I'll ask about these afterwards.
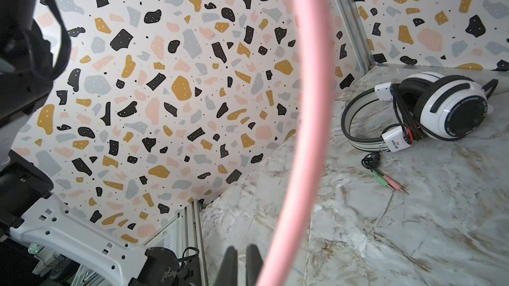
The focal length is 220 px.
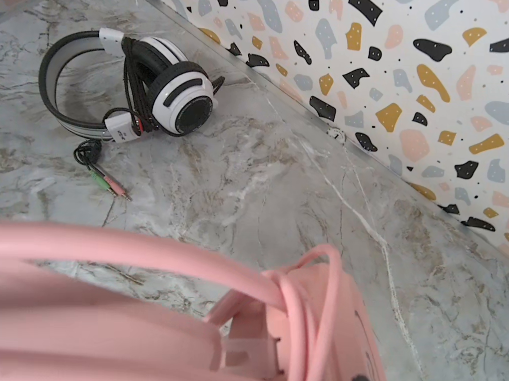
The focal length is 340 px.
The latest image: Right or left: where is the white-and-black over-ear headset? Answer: left
